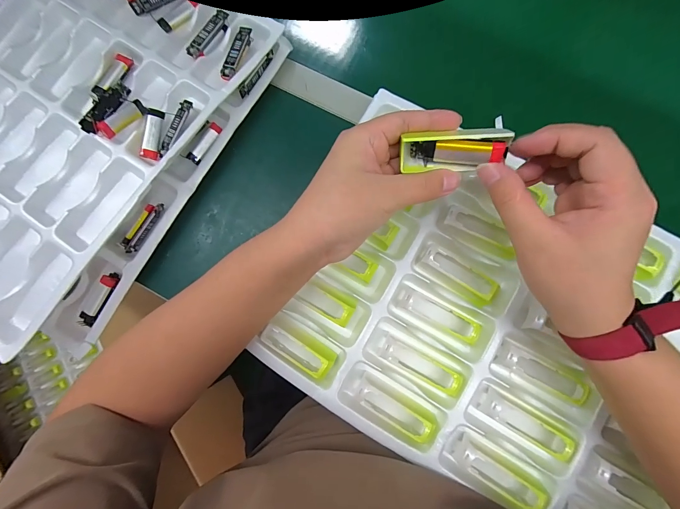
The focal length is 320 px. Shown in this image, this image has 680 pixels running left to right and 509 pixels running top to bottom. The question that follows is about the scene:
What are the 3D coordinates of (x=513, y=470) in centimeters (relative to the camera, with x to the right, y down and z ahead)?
(16.3, 20.3, 29.7)

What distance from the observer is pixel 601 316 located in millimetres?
204

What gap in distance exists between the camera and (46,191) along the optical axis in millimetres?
349

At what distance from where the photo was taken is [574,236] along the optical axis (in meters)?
0.193

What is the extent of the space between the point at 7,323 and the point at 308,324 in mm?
316

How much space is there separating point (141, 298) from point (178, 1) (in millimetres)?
369

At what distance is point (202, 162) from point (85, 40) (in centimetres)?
20.9

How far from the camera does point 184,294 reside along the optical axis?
25.7 centimetres

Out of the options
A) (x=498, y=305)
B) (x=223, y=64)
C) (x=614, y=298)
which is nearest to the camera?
(x=614, y=298)

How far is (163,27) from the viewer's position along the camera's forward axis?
39.3 centimetres

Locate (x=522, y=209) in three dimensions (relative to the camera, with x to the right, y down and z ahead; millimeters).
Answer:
(119, -29, 206)

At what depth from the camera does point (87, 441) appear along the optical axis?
8.77 inches

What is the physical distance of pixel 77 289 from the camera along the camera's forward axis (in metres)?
0.377

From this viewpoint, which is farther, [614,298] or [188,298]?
[188,298]

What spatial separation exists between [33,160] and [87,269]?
0.141 meters

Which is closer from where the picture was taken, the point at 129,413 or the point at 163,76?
the point at 129,413

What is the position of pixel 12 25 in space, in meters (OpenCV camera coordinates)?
(-0.403, -0.282, 0.390)

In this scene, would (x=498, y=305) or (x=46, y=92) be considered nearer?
(x=498, y=305)

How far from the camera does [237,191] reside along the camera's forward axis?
1.306ft

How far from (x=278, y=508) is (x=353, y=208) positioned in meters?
0.208

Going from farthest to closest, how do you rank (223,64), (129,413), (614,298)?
(223,64) → (129,413) → (614,298)

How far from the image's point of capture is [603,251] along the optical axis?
0.187m

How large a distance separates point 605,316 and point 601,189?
3.26 inches
